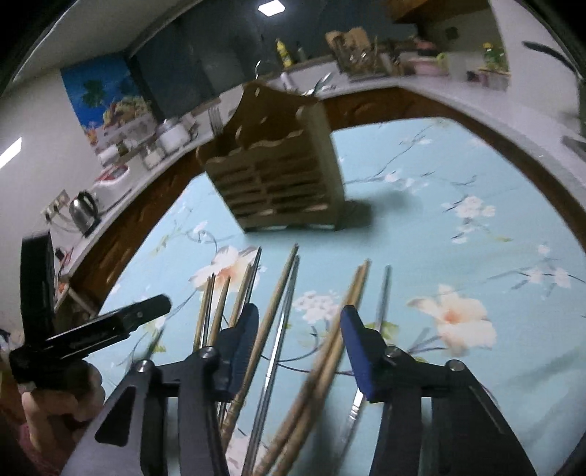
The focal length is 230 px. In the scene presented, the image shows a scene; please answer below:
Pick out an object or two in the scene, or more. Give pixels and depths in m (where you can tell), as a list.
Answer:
- holder (278, 176): 0.228 m
- chopsticks (278, 294): 0.216 m
- kettle (85, 211)

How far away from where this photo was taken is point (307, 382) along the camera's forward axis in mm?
145

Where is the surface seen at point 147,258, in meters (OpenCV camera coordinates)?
(-0.309, 0.014, 0.390)

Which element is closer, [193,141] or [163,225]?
[163,225]

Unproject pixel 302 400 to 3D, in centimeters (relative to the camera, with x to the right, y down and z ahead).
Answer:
(0.4, 10.6, 13.6)

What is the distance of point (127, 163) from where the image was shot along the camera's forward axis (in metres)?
1.35

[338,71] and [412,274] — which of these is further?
[338,71]

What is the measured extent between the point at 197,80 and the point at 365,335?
7.790ft

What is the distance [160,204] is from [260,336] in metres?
1.30

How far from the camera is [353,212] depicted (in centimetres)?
26.5

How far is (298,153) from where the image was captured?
19.9 centimetres

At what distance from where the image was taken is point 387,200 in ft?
0.85

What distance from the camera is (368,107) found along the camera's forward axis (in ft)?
3.28

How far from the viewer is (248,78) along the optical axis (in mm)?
1482

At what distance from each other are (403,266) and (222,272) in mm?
206

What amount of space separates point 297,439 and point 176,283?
10.28 inches

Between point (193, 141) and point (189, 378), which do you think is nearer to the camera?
point (189, 378)

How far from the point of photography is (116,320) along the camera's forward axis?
0.11 m
